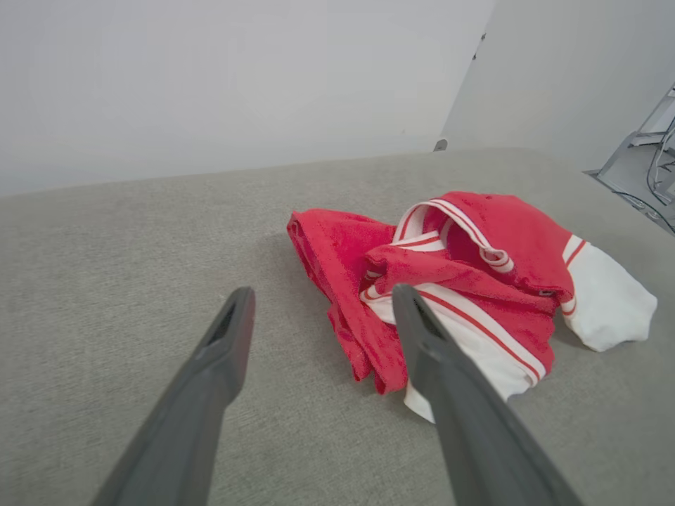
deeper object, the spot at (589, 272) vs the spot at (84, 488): The spot at (589, 272).
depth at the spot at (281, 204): 34.9 cm.
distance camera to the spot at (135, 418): 19.2 cm.
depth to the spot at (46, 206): 30.2 cm.
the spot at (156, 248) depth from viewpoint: 28.1 cm.
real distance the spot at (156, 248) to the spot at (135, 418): 13.8 cm.
